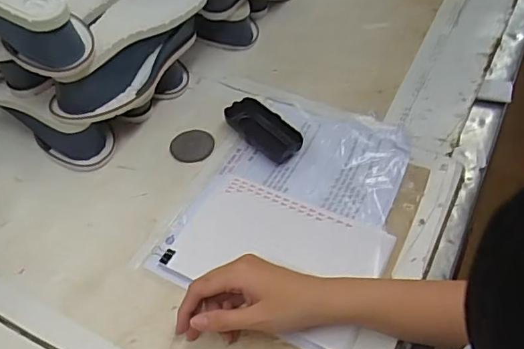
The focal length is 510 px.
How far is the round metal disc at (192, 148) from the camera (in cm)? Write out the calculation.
Endpoints: (169, 146), (214, 146)
Actual span ≈ 5.9 cm
Apparent span = 214 - 169 = 45 px
Depth = focal length × actual span / apparent span = 510 × 5.9 / 45 = 66.9 cm
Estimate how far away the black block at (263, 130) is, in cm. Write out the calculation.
Endpoints: (232, 103), (294, 154)
Actual span ≈ 10.4 cm
Apparent span = √((294 - 232)² + (154 - 103)²) = 80 px
Depth = focal length × actual span / apparent span = 510 × 10.4 / 80 = 66.3 cm
